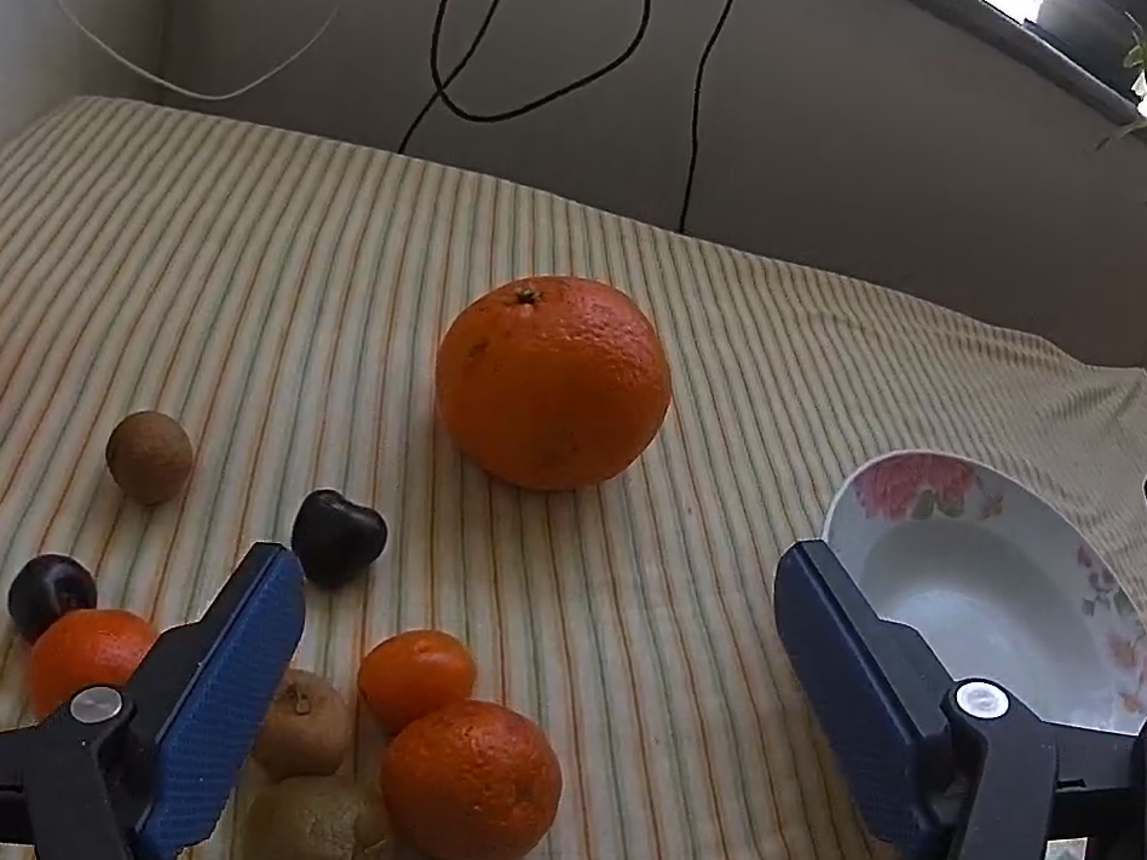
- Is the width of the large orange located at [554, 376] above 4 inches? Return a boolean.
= false
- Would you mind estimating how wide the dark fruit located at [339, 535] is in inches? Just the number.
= 0.9
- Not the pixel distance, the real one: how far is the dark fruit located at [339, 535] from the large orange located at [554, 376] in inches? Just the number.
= 2.9
